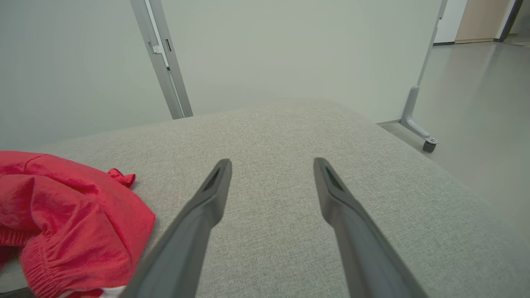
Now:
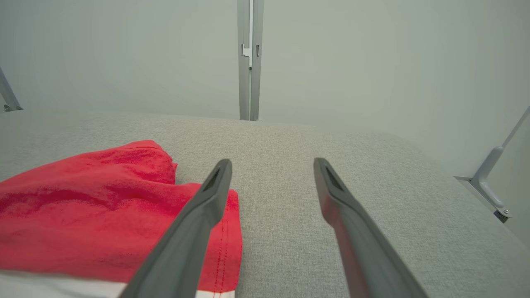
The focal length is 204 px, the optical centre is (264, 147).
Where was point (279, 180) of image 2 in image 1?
[201, 169]
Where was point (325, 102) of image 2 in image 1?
[254, 82]
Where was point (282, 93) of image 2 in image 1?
[209, 83]
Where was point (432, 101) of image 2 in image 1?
[349, 58]
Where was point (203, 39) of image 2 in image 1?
[103, 44]
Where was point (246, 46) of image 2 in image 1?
[155, 43]
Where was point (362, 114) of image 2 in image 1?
[291, 85]
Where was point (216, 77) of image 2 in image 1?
[132, 82]
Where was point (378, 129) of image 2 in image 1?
[310, 96]
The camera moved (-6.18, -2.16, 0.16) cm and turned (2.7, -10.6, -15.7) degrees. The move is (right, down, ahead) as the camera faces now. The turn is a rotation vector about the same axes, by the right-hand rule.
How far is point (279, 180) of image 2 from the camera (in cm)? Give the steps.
Match in image 1: (201, 169)
Lens distortion: small
Without the rotation = (201, 169) rotated by (-2.7, 10.6, 15.7) degrees = (235, 165)
Parallax in x = 235 - 279 = -44 px
Pixels from centre = 235 - 264 = -29 px
Depth = (focal length · move right - pixels from centre · move ahead) / parallax = (204 · (-6.18) - (-29) · 0.16) / (-44) = (-1260.72 - (-4.64)) / (-44) = -1256.08 / (-44) = 28.5 cm
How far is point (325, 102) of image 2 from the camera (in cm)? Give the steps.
Match in image 1: (254, 82)
Lens distortion: small
Without the rotation = (254, 82) rotated by (-2.7, 10.6, 15.7) degrees = (308, 96)
Parallax in x = 308 - 325 = -17 px
Pixels from centre = 308 - 264 = 44 px
Depth = (focal length · move right - pixels from centre · move ahead) / parallax = (204 · (-6.18) - 44 · 0.16) / (-17) = (-1260.72 - 7.04) / (-17) = -1267.76 / (-17) = 74.6 cm
